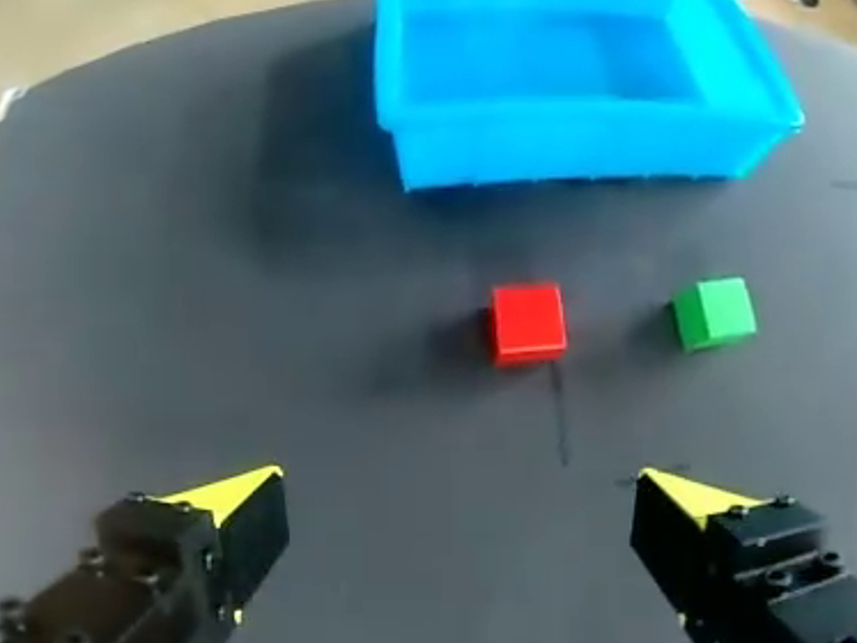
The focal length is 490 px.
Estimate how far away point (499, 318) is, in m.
0.214
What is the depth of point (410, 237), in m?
0.256
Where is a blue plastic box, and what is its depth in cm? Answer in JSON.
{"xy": [575, 60], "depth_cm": 29.2}
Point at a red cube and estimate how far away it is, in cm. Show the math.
Pixel: (527, 324)
Opposite edges: (490, 327), (563, 323)
Span in pixels = √((563 − 490)² + (327 − 323)²) = 73 px
Physical span ≈ 3.3 cm
Distance = focal length × physical span / span in pixels = 490 × 3.3 / 73 = 22.2 cm
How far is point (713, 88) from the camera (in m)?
0.275
